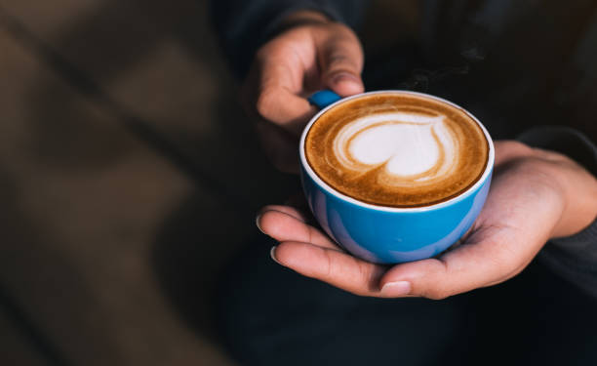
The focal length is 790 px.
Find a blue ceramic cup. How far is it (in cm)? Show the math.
Position in the image: (391, 222)
Edge pixels: (303, 186), (469, 227)
Span in the image = sqrt((469 - 303)^2 + (227 - 186)^2) = 171 px
Physical span ≈ 8.6 cm
Depth = focal length * physical span / span in the image = 790 * 8.6 / 171 = 39.7 cm
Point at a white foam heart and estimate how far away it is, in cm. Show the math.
Position in the image: (396, 143)
Edge pixels: (335, 142), (455, 144)
Span in the image = sqrt((455 - 335)^2 + (144 - 142)^2) = 120 px
Physical span ≈ 6.4 cm
Depth = focal length * physical span / span in the image = 790 * 6.4 / 120 = 42.1 cm
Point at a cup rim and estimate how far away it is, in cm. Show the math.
Position in the image: (394, 209)
Edge pixels: (298, 152), (492, 166)
Span in the image = sqrt((492 - 298)^2 + (166 - 152)^2) = 195 px
Physical span ≈ 9.8 cm
Depth = focal length * physical span / span in the image = 790 * 9.8 / 195 = 39.7 cm
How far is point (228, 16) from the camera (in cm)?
61.1
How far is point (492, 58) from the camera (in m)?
0.565
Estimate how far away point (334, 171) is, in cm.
40.6
